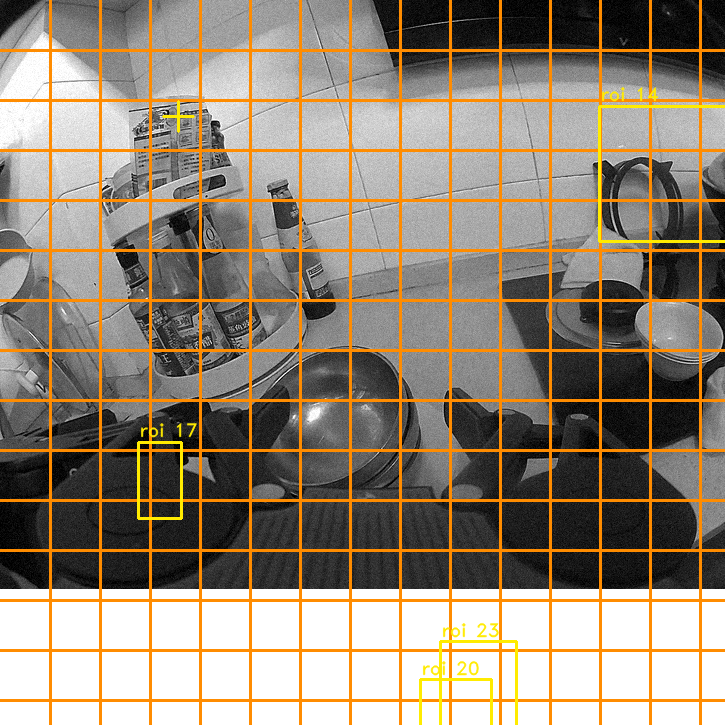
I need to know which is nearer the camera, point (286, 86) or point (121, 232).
Point (121, 232).

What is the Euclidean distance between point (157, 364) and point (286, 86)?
Approx. 549 millimetres.

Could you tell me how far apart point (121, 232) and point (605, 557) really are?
Approx. 525 millimetres.

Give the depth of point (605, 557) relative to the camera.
Approx. 33 millimetres.

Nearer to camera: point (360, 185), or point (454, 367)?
Point (454, 367).

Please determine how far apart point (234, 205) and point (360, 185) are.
Approx. 263 millimetres.

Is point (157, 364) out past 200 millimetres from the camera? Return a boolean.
True

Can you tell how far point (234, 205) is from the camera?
Approx. 630 millimetres.

